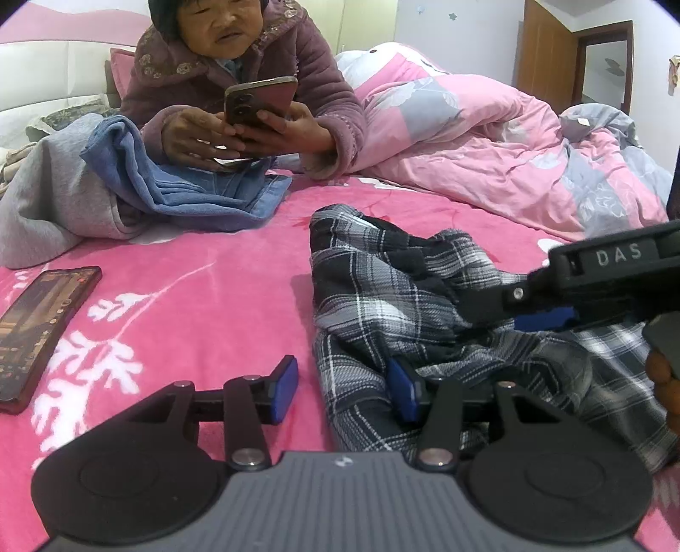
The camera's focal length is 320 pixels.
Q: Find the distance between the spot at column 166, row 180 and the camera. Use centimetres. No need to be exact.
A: 30 centimetres
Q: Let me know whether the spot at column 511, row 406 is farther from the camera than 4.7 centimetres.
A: Yes
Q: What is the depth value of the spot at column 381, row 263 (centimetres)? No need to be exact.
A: 18 centimetres
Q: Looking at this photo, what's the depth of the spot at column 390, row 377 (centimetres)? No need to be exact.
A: 14 centimetres
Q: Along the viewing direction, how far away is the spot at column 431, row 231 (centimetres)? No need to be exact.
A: 42 centimetres
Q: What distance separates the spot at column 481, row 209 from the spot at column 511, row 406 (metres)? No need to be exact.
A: 0.56 metres
